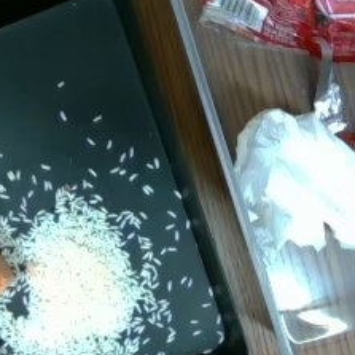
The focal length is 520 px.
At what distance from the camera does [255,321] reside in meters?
0.349

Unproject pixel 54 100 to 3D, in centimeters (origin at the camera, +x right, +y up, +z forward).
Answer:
(-7.9, 4.9, 33.1)

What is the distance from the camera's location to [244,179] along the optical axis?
265 mm

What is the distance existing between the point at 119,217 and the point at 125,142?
4.9cm

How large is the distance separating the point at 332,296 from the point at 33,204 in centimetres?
20.5

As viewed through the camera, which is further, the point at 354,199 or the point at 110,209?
the point at 110,209

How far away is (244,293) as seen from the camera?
0.347 meters

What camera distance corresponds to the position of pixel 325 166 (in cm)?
28.3

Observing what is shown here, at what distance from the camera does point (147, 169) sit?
1.102 ft

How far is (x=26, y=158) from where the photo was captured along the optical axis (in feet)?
1.091

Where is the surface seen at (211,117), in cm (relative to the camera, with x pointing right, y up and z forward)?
(1.6, 2.9, 26.2)

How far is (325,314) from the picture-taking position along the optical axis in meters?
0.349

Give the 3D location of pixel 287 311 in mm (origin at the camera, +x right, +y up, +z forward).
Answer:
(72, -89, 347)

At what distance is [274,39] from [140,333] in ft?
0.678

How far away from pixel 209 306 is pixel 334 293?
0.270ft

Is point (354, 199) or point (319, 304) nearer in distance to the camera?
point (354, 199)

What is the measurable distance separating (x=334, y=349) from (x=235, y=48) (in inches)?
8.18

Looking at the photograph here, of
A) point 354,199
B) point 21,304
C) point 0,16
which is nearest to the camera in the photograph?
point 354,199

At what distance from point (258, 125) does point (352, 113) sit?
0.096m

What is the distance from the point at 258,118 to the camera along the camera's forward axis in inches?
10.88

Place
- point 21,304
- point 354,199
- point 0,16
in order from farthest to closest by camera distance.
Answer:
1. point 21,304
2. point 0,16
3. point 354,199

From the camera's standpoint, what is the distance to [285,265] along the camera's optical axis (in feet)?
1.132
